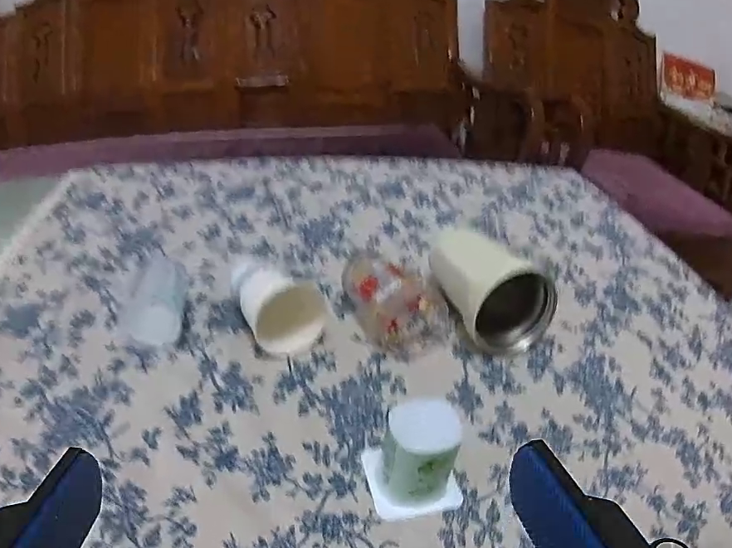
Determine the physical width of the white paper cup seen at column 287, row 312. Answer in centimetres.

7 centimetres

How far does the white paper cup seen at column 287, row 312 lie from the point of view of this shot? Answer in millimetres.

447 millimetres

